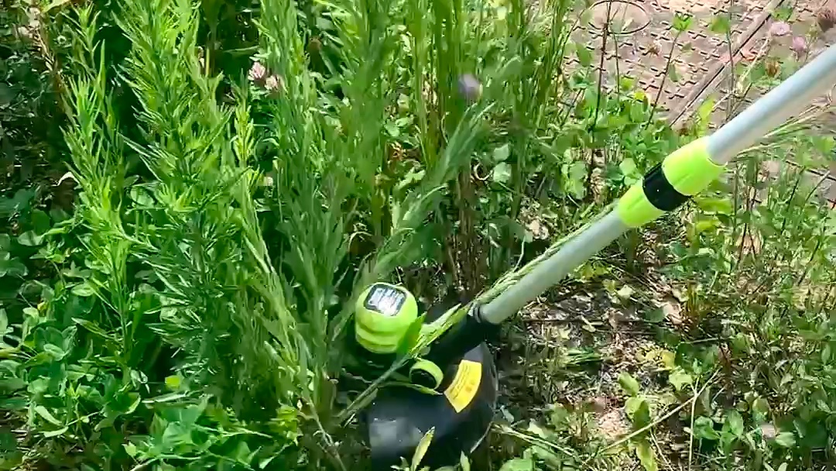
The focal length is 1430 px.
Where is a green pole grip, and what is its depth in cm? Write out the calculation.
Position in the image: (680, 179)
Opposite edges: (621, 219), (709, 155)
Size in pixels = √((709 - 621)² + (219 - 155)²) = 109 px
Physical size ≈ 10.2 cm
Distance = focal length × physical size / size in pixels = 1430 × 10.2 / 109 = 133.8 cm
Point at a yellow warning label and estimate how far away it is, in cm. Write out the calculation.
Position in the image: (464, 385)
Opposite edges: (453, 408), (474, 362)
Size in pixels = √((474 - 453)² + (408 - 362)²) = 51 px
Physical size ≈ 5.5 cm
Distance = focal length × physical size / size in pixels = 1430 × 5.5 / 51 = 154.2 cm
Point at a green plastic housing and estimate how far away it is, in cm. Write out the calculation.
Position in the image: (384, 317)
Opposite edges: (368, 351), (398, 286)
Size in pixels = √((398 - 368)² + (351 - 286)²) = 72 px
Physical size ≈ 7.3 cm
Distance = focal length × physical size / size in pixels = 1430 × 7.3 / 72 = 145.0 cm
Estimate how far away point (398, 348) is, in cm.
146.9
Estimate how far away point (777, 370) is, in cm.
165.6
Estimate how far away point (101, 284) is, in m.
1.509
